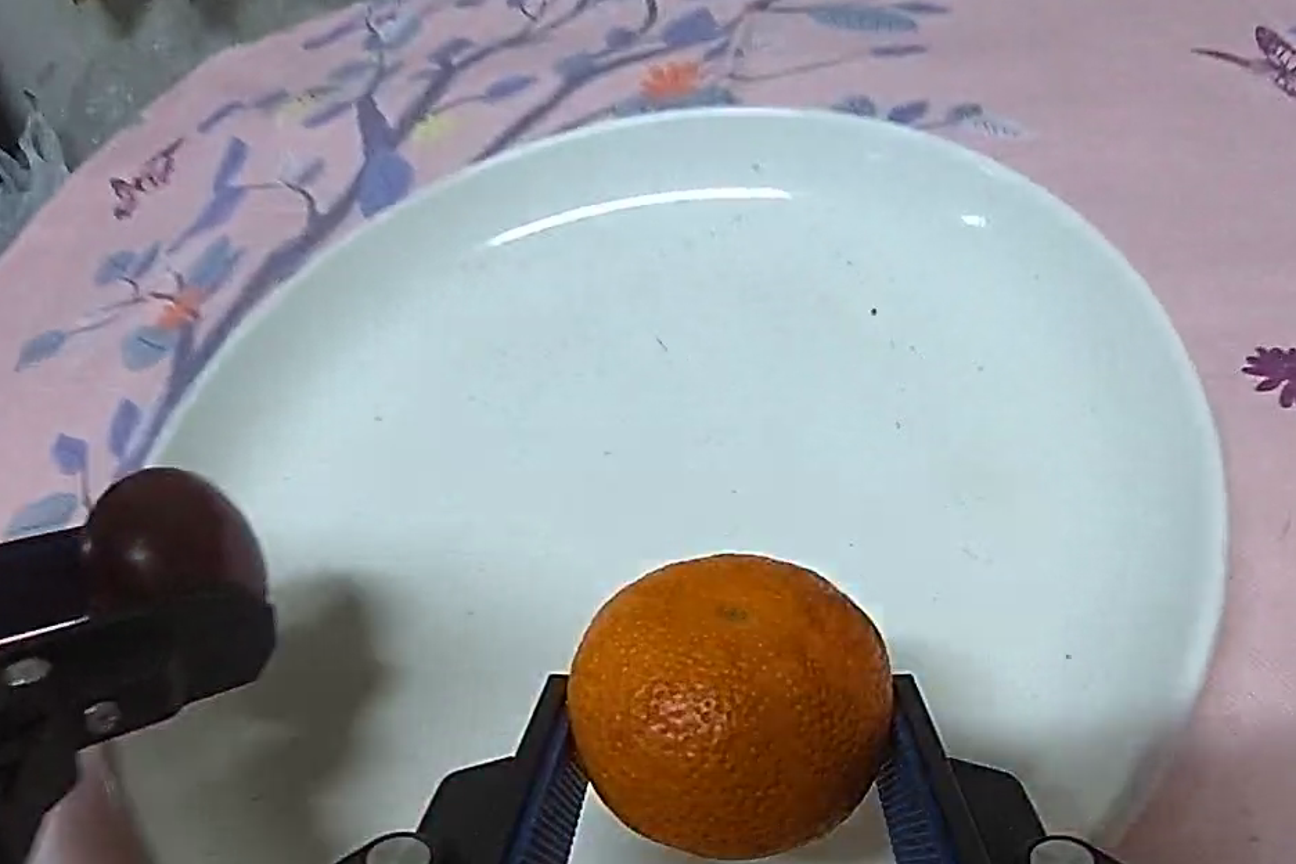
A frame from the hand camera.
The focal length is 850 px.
**Question:** For a 0.67 inches opening, is the large orange mandarin located at (731, 680) narrow enough?
**Answer:** No.

